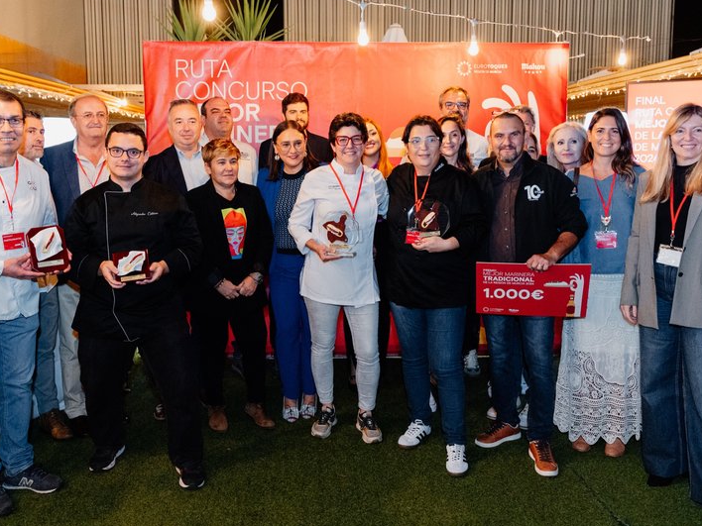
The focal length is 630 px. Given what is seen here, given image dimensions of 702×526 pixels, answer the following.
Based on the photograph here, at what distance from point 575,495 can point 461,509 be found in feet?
1.81

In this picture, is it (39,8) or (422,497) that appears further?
(39,8)

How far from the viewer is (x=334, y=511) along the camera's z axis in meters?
2.77

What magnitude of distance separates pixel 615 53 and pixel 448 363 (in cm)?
1342

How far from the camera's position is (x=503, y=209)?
3.08 m

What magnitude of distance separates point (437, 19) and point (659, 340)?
41.9ft

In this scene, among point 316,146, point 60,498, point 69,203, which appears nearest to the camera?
point 60,498

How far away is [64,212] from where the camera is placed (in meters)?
3.39

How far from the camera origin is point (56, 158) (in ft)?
11.2

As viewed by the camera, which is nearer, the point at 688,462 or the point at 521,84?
the point at 688,462

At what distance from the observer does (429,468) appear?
3.18 m

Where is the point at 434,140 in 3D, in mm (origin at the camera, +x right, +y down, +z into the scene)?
(392, -579, 2983)

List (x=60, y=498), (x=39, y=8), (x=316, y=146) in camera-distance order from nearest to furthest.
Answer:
(x=60, y=498) < (x=316, y=146) < (x=39, y=8)

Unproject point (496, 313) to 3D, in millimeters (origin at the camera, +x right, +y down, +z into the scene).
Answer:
(688, 240, 3030)

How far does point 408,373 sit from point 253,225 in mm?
1154

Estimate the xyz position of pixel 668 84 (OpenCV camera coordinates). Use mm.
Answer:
(2831, -1594, 5763)

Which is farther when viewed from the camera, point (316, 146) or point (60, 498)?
point (316, 146)

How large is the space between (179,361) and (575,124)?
7.79 feet

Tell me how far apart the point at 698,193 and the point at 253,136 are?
9.95ft

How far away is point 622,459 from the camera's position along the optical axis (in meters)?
3.29

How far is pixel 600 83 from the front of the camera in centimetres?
878

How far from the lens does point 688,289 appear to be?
260cm

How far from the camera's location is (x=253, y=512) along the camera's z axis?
9.01 ft
